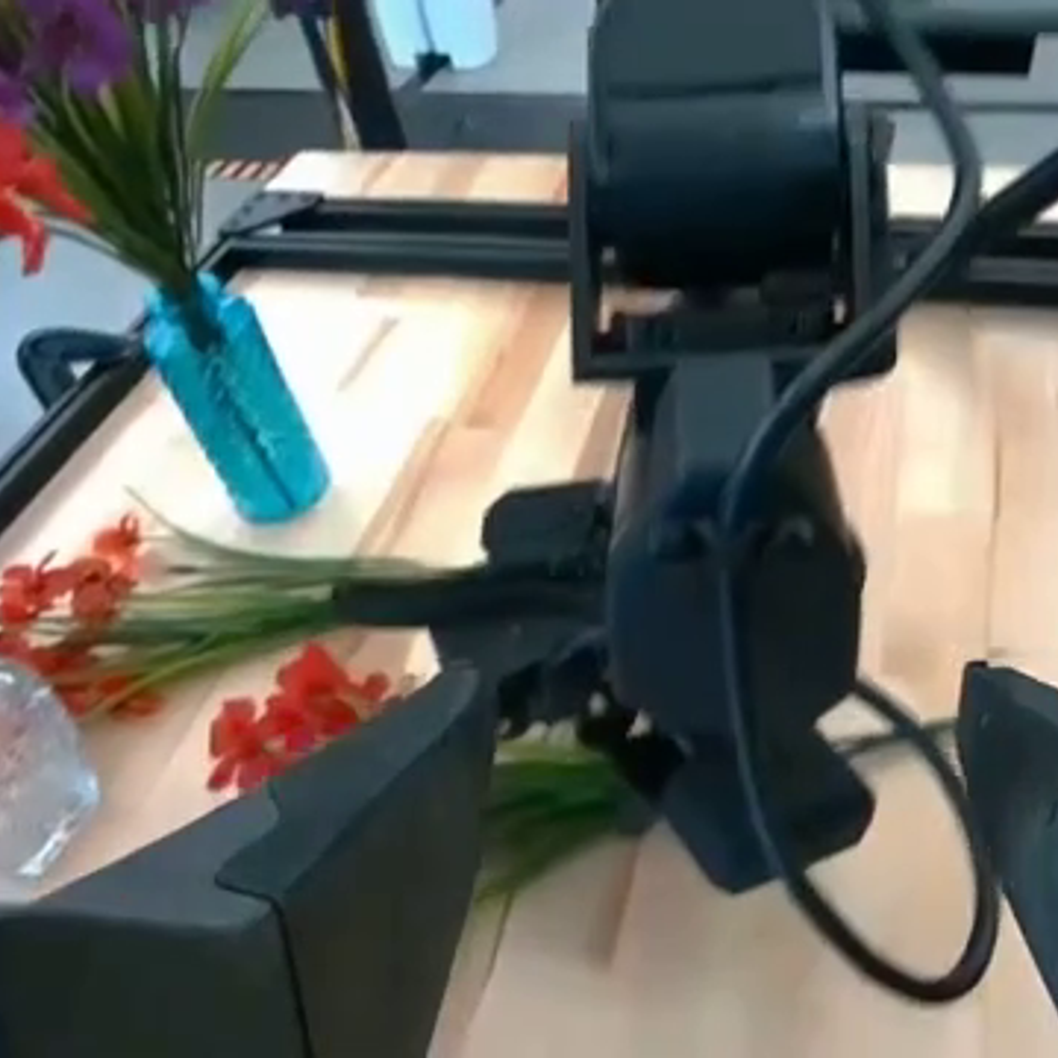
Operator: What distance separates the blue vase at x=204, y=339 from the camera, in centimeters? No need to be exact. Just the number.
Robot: 45
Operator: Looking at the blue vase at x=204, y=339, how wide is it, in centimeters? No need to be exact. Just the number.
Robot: 5
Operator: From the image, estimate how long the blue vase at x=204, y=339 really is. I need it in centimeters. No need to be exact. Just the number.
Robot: 13
